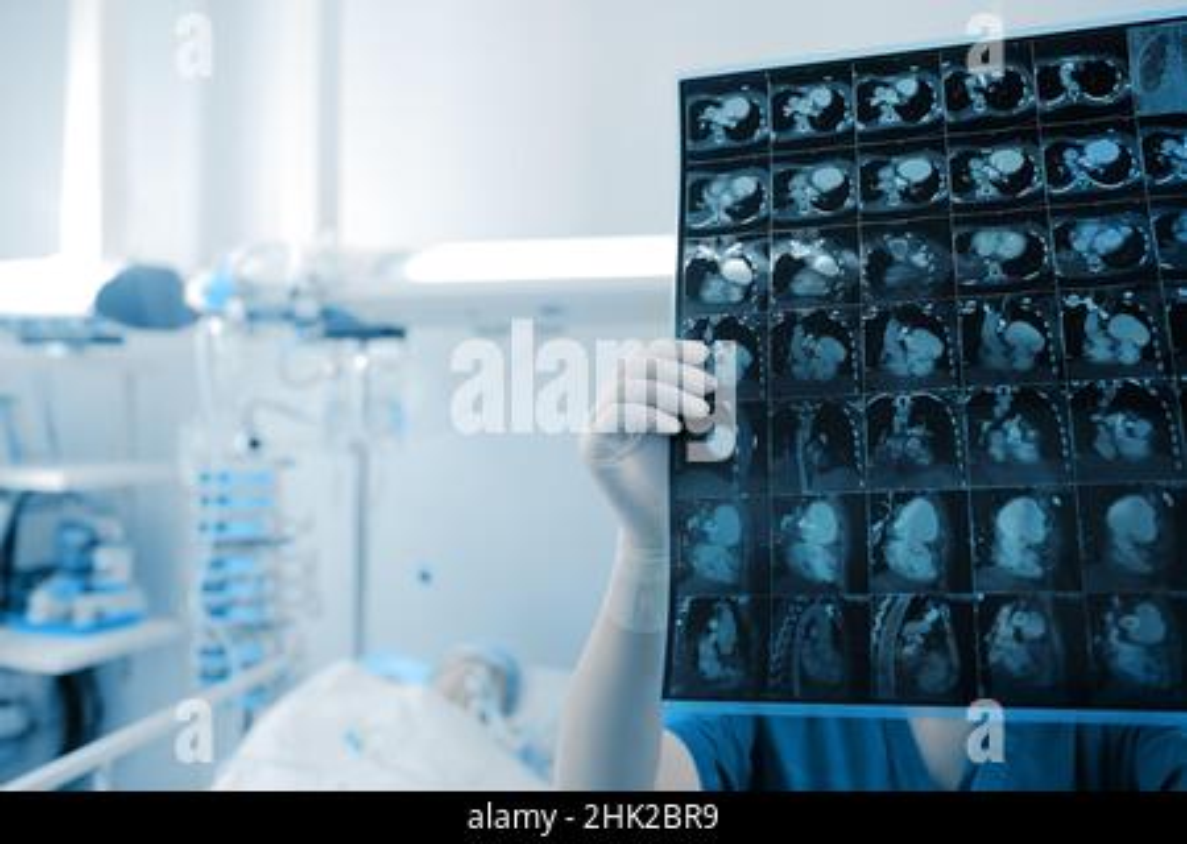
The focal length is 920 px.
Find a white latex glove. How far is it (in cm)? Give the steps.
Position in the image: (644, 436)
Edges: (623, 549), (668, 341)
Size in pixels = √((668 - 623)² + (549 - 341)²) = 213 px
Actual size ≈ 13.5 cm
Distance = focal length × actual size / size in pixels = 920 × 13.5 / 213 = 58.3 cm
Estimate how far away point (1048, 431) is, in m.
0.531
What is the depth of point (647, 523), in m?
0.592
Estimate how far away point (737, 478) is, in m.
0.553
